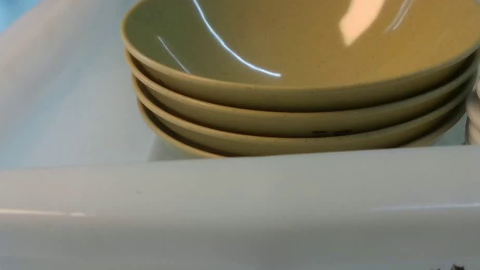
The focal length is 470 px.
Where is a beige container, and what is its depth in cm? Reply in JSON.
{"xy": [270, 53], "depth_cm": 35.3}
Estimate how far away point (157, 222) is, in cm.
14.1
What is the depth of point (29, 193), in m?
0.149
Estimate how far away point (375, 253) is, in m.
0.145
